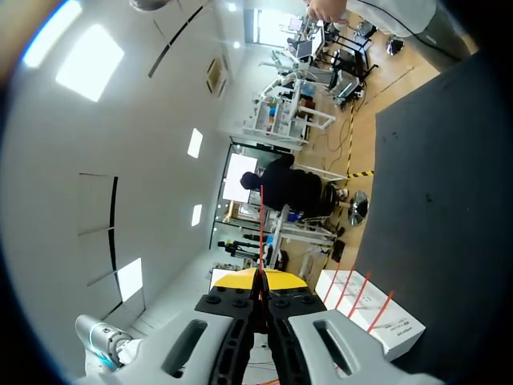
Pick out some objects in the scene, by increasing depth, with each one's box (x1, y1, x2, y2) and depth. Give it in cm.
- metal stool base: [348, 190, 369, 227], 150.3 cm
- white desk: [269, 205, 337, 267], 192.0 cm
- white desk: [288, 79, 336, 130], 249.9 cm
- black tripod: [217, 241, 260, 261], 391.1 cm
- white desk: [243, 99, 308, 151], 429.1 cm

